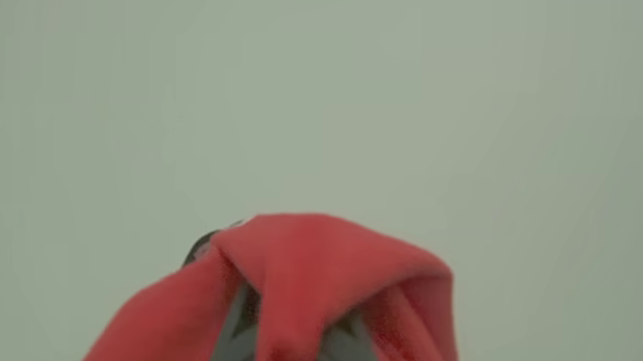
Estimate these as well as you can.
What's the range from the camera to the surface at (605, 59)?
55.2 cm
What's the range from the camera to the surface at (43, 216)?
41.5 cm
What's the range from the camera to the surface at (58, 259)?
40.4 cm
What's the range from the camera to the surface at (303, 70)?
50.5 cm
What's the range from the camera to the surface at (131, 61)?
47.9 cm
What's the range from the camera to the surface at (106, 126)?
46.3 cm
